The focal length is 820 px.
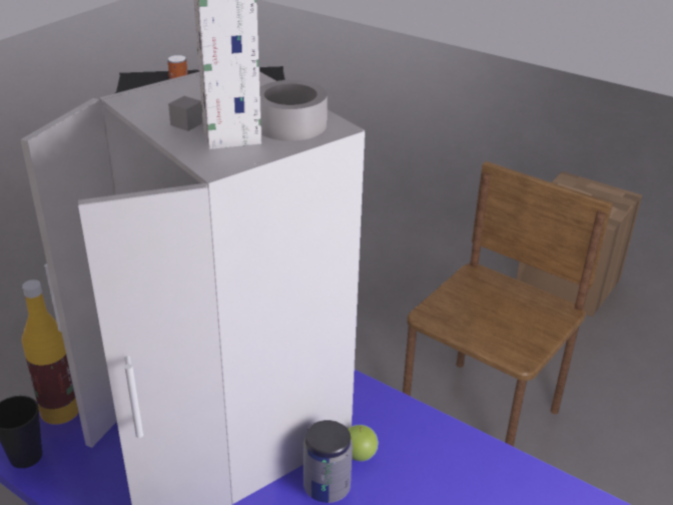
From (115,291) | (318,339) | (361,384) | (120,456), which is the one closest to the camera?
(115,291)

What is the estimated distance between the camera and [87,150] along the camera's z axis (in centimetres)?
126.6

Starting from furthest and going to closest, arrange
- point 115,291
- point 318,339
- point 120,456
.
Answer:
point 120,456
point 318,339
point 115,291

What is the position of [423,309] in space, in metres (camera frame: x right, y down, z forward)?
(0.277, 0.181, 2.652)

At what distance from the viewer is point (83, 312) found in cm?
136.2

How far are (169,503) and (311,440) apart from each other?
0.255m

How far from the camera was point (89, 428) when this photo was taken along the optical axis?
1.467m

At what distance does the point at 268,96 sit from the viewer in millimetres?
1193

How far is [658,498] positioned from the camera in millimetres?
2631

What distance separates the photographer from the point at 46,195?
47.43 inches

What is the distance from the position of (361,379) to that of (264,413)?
0.366 meters

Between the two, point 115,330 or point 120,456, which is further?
point 120,456

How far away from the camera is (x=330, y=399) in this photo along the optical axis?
143.6 centimetres

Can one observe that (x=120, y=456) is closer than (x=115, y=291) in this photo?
No

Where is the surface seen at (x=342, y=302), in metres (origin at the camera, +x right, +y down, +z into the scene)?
(0.009, 0.080, 1.330)

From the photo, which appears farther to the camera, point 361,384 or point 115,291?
point 361,384

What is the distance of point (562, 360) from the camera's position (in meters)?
2.802

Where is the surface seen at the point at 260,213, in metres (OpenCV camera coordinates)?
(-0.104, -0.053, 1.130)

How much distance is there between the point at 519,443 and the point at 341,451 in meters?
1.613

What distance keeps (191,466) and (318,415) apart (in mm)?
246

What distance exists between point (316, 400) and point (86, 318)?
1.365 feet

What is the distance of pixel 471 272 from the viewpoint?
2828mm

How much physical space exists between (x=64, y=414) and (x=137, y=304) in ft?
1.789
